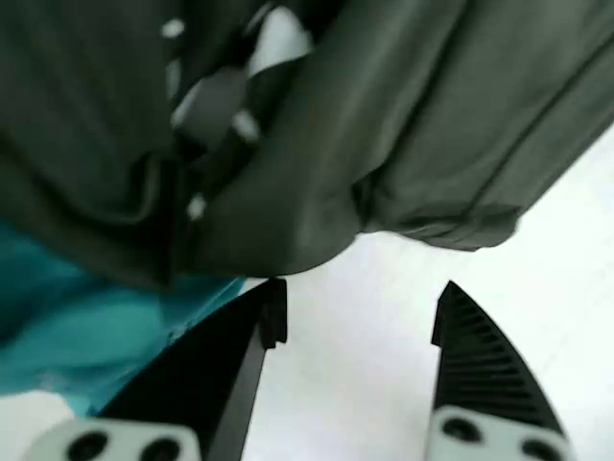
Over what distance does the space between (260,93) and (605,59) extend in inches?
4.04

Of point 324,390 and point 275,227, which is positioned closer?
point 275,227

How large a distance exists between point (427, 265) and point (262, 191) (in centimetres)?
7.9

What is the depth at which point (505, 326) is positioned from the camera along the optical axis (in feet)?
0.57

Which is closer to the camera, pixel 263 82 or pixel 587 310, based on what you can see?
pixel 263 82

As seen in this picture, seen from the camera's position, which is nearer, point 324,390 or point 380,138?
point 380,138

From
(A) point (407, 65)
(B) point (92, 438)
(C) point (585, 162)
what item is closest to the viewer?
(B) point (92, 438)

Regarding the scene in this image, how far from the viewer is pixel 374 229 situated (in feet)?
0.48

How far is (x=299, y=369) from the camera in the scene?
0.18m

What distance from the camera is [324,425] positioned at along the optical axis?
0.645 feet

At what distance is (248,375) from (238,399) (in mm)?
10

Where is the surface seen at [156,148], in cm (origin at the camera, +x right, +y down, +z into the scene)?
(-3.8, -2.1, 10.9)

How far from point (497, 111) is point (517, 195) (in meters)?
0.04

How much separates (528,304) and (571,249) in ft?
0.09

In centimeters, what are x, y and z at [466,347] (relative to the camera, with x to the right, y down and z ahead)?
(3.6, 2.7, 9.9)

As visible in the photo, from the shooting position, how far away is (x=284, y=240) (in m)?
0.12

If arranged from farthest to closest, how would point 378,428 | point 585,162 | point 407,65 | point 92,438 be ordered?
point 378,428 → point 585,162 → point 407,65 → point 92,438

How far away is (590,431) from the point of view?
0.20 meters

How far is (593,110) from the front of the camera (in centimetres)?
13.8

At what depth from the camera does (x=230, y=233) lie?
12.0 centimetres

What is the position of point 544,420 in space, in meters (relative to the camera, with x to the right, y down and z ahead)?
(0.043, 0.034, 0.078)

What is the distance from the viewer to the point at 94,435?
0.236ft
